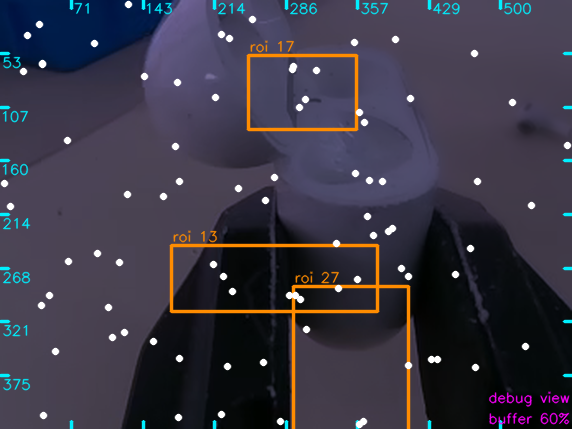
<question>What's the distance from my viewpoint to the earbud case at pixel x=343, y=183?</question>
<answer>~2.9 inches</answer>
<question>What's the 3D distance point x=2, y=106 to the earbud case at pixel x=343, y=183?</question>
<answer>~13.8 inches</answer>
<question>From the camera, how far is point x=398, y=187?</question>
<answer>~2.9 inches</answer>
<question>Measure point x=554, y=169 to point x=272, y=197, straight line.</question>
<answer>~9.6 inches</answer>
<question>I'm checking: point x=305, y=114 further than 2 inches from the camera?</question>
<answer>yes</answer>
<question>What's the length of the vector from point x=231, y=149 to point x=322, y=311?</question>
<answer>~1.0 inches</answer>
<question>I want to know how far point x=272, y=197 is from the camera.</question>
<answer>~3.4 inches</answer>
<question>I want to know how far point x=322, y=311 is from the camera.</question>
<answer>~3.3 inches</answer>
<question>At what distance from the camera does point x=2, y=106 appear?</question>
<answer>~14.7 inches</answer>
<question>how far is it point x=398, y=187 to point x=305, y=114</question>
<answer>~0.7 inches</answer>
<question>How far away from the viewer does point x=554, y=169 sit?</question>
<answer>~11.6 inches</answer>
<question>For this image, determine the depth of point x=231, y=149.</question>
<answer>~2.8 inches</answer>
